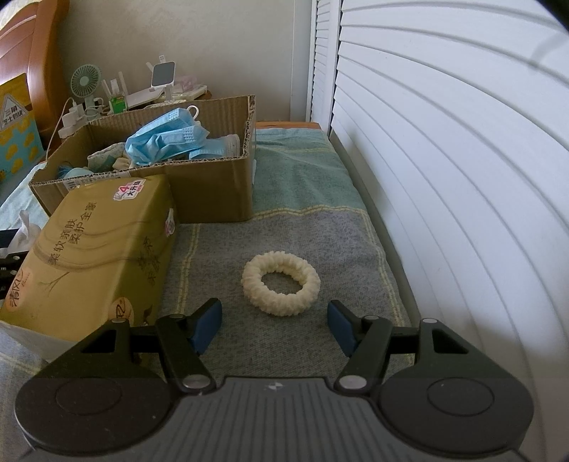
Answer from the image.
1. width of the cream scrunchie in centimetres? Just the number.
4.7
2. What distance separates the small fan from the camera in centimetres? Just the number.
49.4
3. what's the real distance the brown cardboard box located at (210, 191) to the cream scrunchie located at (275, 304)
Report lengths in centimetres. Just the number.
9.7
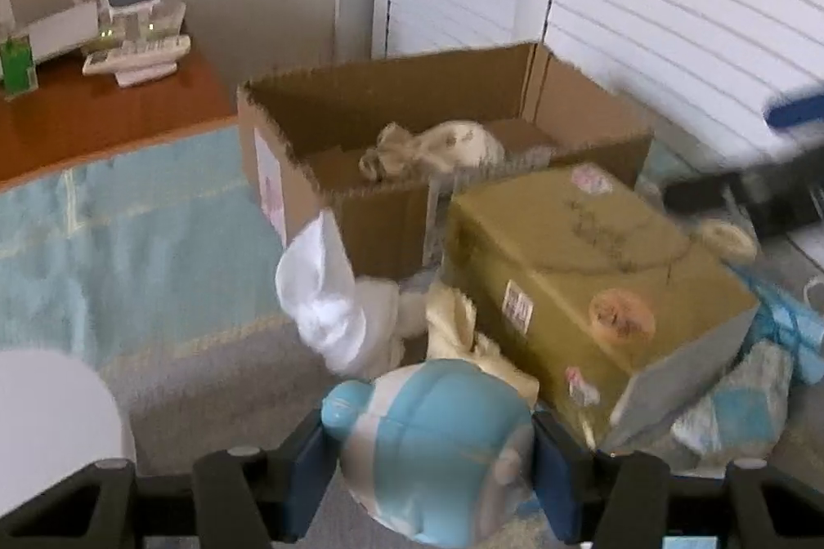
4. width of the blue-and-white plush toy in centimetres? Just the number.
4.1
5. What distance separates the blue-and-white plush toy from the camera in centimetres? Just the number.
12.0
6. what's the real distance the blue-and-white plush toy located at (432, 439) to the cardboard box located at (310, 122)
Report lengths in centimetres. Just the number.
30.2
